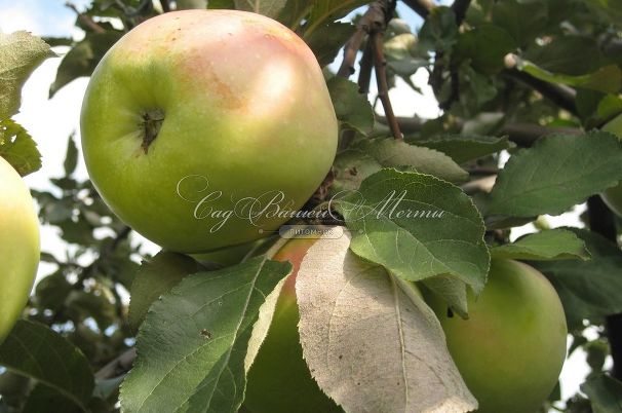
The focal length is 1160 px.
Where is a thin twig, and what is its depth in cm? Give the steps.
Pixel: (384, 82)
Opposite edges: (374, 33), (396, 139)
Span in pixels = √((396 - 374)² + (139 - 33)²) = 108 px
Actual span ≈ 4.8 cm
Distance = focal length × actual span / span in pixels = 1160 × 4.8 / 108 = 51.6 cm
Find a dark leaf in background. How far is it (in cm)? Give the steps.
Pixel: (83, 58)
Opposite edges: (49, 89), (120, 32)
Span in pixels = √((120 - 49)² + (89 - 32)²) = 91 px
Actual span ≈ 4.2 cm
Distance = focal length × actual span / span in pixels = 1160 × 4.2 / 91 = 53.5 cm
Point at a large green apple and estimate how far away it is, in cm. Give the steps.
Pixel: (208, 127)
Opposite edges: (85, 156), (329, 99)
Span in pixels = √((329 - 85)² + (156 - 99)²) = 251 px
Actual span ≈ 8.7 cm
Distance = focal length × actual span / span in pixels = 1160 × 8.7 / 251 = 40.2 cm
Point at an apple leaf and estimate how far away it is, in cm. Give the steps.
Pixel: (417, 227)
Opposite edges: (339, 196), (489, 260)
Span in pixels = √((489 - 339)² + (260 - 196)²) = 163 px
Actual span ≈ 5.6 cm
Distance = focal length × actual span / span in pixels = 1160 × 5.6 / 163 = 39.9 cm
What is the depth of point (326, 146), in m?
0.414
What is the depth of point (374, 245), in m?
0.400
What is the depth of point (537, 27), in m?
0.692
